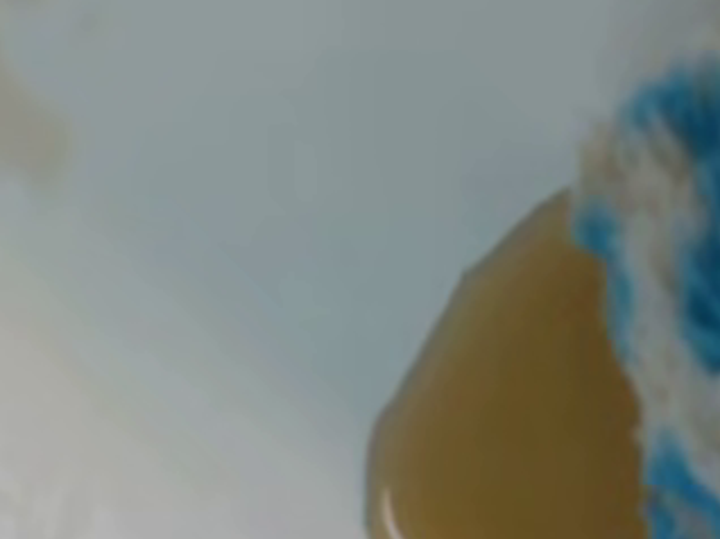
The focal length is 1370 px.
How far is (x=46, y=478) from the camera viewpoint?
0.157 m

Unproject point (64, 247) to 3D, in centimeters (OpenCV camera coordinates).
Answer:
(-3.3, -0.2, 15.3)

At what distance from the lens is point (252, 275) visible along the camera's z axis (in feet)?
0.480

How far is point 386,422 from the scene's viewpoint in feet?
0.471

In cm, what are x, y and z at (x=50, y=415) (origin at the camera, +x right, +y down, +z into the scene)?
(-3.5, 1.7, 15.6)

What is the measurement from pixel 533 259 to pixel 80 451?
0.057 metres

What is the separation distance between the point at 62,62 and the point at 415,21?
0.130 feet

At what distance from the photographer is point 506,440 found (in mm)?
139

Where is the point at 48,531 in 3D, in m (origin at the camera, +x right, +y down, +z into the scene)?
(-0.036, 0.030, 0.158)

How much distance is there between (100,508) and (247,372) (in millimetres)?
25

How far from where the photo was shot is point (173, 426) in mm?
151

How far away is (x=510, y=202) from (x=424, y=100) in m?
0.013

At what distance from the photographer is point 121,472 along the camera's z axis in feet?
0.505

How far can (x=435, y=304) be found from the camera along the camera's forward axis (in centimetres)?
14.0

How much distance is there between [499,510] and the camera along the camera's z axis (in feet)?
0.461

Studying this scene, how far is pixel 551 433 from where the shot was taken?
0.138 meters

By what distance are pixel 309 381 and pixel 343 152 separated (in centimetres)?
2.4

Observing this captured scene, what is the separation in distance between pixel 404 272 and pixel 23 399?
48 mm
